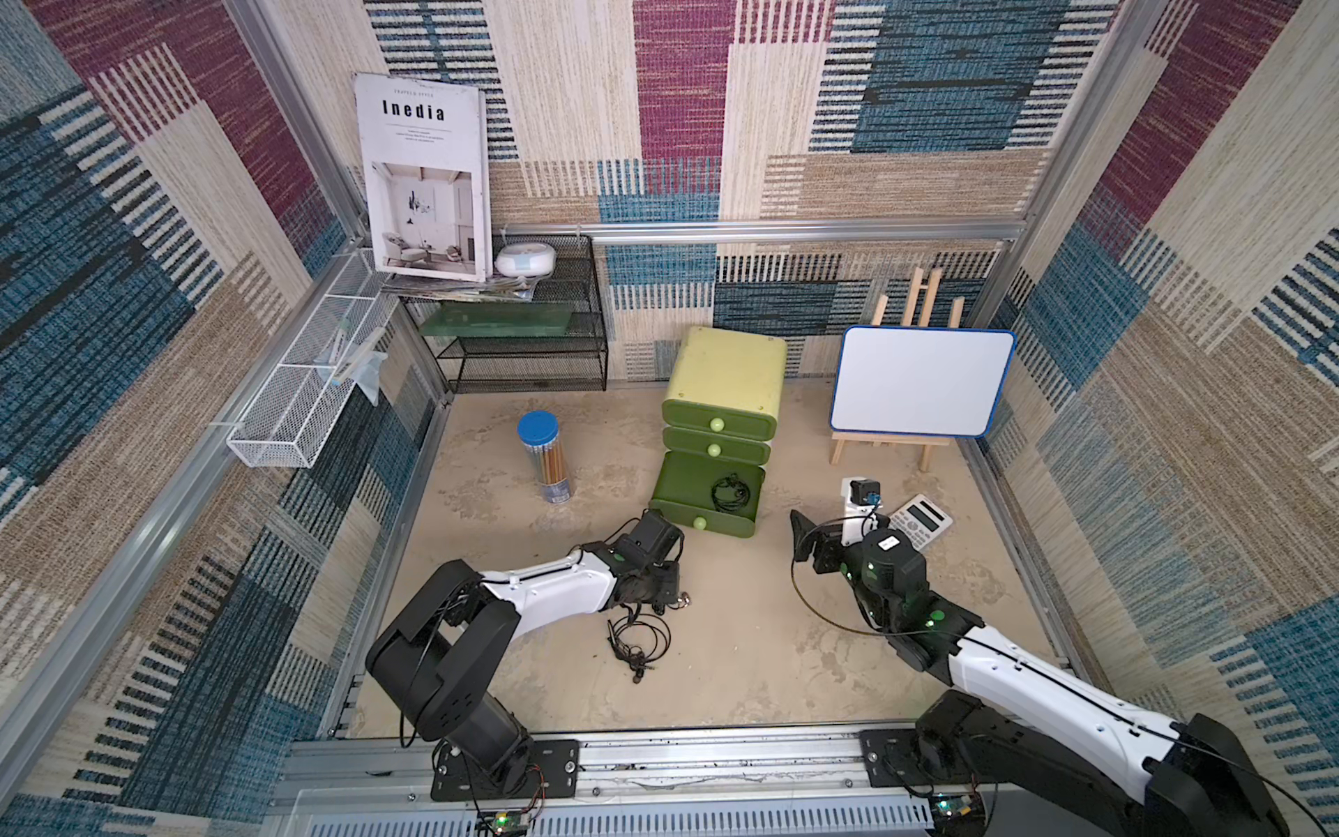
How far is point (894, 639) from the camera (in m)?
0.627
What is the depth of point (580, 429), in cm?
116.9
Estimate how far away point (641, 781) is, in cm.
74.2
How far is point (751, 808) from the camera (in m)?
0.724
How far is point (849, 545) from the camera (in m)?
0.723
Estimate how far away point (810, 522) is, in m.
0.744
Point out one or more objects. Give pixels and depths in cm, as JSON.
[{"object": "black earphones round coil", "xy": [729, 492], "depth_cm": 103.3}, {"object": "black earphones large loop", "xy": [715, 487], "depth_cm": 103.5}, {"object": "small whiteboard on easel", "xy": [895, 384], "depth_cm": 99.6}, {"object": "green sheet on shelf", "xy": [444, 321], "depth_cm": 102.2}, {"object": "green three-drawer cabinet", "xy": [720, 406], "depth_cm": 89.5}, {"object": "white calculator", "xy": [923, 522], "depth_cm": 98.2}]
